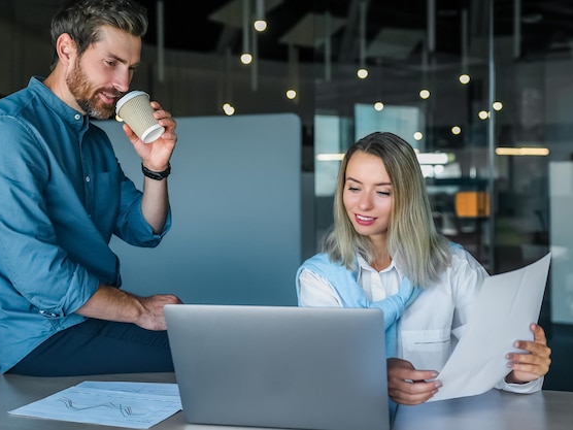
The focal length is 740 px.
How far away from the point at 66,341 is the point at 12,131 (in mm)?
489

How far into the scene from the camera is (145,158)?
6.43 feet

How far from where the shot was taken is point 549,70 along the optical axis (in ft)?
14.8

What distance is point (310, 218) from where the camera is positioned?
14.5 ft

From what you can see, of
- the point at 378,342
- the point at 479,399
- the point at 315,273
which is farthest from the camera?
the point at 315,273

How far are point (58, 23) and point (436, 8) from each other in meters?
3.38

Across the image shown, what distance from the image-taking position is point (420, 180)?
6.09ft

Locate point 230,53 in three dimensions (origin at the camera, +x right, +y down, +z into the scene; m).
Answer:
(-0.37, -1.07, 4.93)

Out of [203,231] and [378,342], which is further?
[203,231]

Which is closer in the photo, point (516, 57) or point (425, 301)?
point (425, 301)

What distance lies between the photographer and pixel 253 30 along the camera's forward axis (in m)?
4.91

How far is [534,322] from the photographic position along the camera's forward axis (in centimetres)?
130

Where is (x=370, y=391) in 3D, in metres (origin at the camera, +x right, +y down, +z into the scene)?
(0.13, 0.27, 1.14)

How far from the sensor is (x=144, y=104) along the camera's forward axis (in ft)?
5.31

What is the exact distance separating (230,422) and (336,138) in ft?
11.7

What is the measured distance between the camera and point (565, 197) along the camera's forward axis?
14.7 ft

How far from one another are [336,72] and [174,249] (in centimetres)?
225

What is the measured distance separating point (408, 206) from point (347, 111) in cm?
293

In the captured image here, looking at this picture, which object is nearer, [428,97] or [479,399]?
[479,399]

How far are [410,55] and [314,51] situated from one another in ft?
2.00

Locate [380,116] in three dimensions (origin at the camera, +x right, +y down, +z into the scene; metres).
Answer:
(0.59, -0.62, 4.64)

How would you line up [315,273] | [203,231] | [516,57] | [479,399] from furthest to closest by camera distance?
[516,57]
[203,231]
[315,273]
[479,399]

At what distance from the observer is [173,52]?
5049mm
